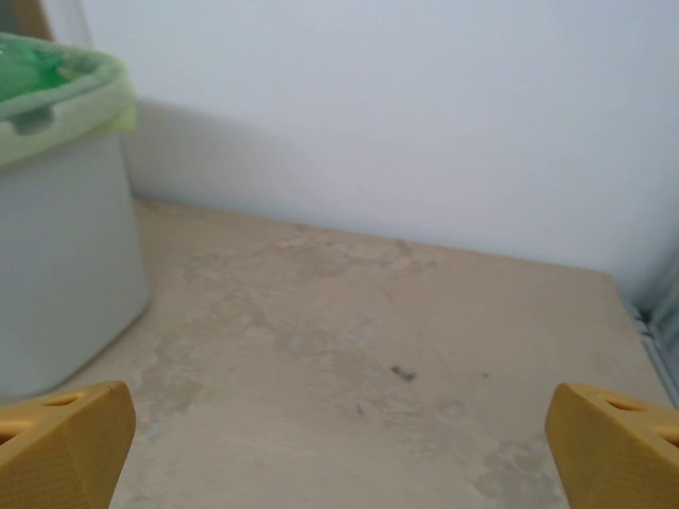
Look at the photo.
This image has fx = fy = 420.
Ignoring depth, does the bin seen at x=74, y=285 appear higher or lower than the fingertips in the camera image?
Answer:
higher
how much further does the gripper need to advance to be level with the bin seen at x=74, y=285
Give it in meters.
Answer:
0.275
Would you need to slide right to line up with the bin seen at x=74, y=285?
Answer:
no
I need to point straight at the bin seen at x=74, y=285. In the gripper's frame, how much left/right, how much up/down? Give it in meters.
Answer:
0.260 left, 0.139 down
